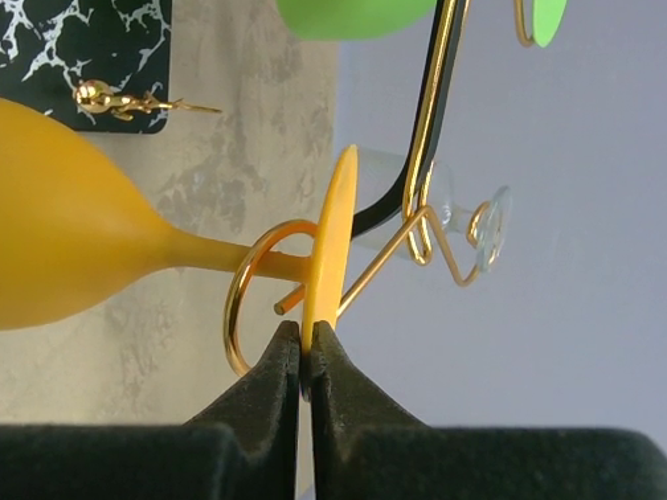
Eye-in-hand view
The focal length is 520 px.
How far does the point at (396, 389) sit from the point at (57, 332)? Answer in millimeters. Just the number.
515
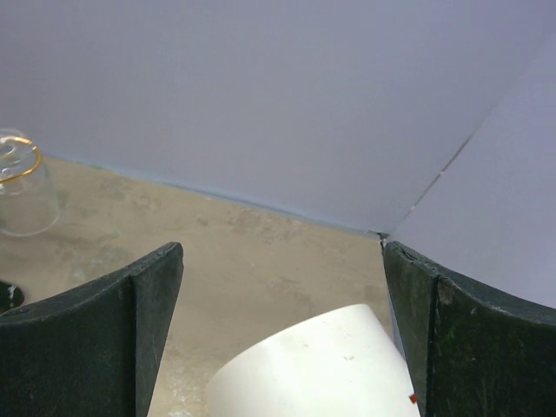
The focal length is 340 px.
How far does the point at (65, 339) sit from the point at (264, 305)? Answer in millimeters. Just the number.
565
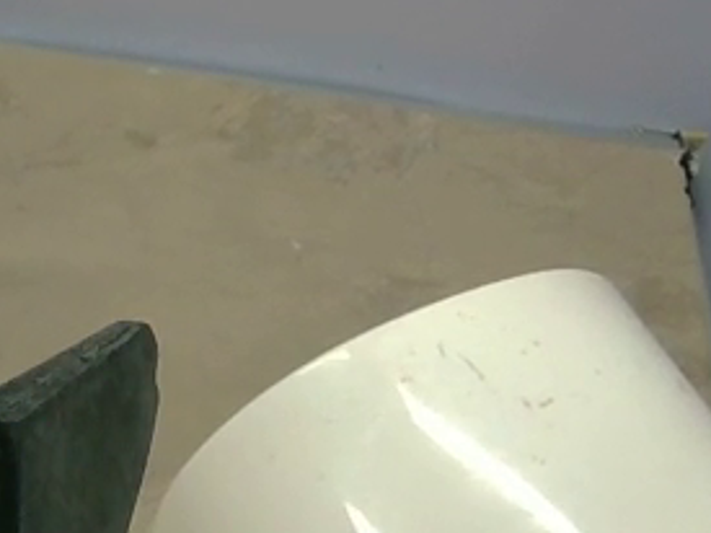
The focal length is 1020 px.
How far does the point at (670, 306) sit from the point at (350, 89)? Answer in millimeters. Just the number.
287
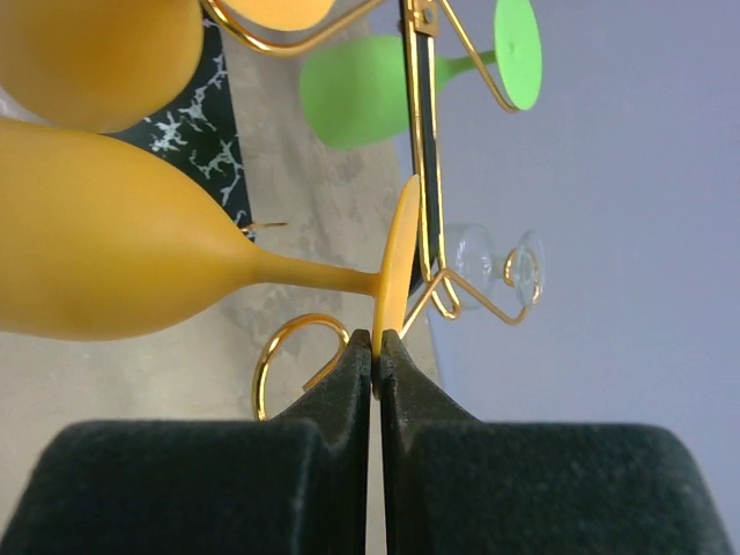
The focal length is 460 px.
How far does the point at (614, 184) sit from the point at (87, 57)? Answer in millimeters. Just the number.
533
